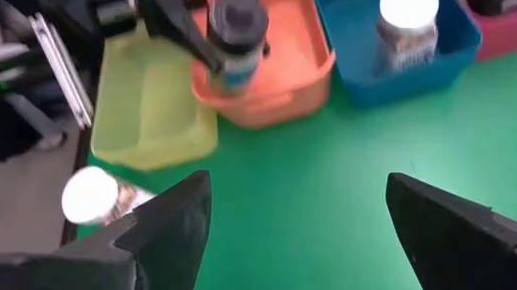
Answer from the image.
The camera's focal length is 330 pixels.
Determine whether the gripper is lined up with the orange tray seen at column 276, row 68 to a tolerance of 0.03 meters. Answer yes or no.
Yes.
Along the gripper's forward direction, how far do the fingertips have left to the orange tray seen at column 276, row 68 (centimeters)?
31.3
